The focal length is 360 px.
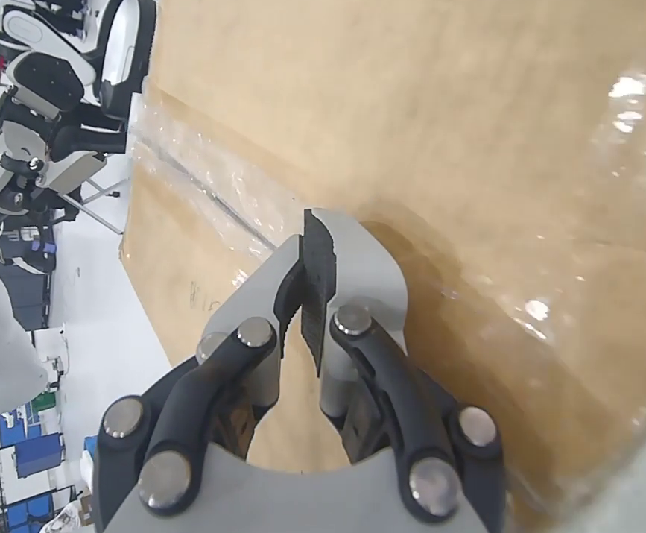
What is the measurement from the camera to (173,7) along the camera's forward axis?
0.188m

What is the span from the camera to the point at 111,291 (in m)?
2.856

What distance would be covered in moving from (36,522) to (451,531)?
574.7 cm

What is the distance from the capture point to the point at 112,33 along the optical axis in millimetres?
1788

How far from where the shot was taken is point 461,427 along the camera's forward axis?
0.072 metres

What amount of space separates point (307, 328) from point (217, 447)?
2.30 inches

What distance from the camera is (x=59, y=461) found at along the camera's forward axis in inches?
172.17

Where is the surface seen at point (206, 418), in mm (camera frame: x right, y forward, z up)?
(-22, 68, -29)

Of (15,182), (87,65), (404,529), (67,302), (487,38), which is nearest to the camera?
(404,529)

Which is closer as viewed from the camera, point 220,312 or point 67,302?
point 220,312

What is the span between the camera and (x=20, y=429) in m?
4.193

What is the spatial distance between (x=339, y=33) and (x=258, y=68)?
0.155 feet

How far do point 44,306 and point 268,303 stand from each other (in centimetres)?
585.2

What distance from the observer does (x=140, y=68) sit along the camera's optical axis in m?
1.825

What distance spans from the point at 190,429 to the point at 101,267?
351.2 cm

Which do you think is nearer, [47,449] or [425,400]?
[425,400]

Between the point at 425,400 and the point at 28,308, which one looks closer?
the point at 425,400

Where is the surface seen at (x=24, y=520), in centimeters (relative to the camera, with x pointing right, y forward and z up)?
(-335.9, 380.7, -288.8)

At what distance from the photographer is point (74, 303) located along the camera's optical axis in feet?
12.461

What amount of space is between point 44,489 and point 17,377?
537.6cm

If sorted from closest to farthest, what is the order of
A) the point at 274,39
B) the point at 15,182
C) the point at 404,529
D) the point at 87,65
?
the point at 404,529 < the point at 274,39 < the point at 15,182 < the point at 87,65

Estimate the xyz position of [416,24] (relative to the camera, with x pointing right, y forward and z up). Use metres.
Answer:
(0.024, 0.088, 0.063)

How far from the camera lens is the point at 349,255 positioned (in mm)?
100
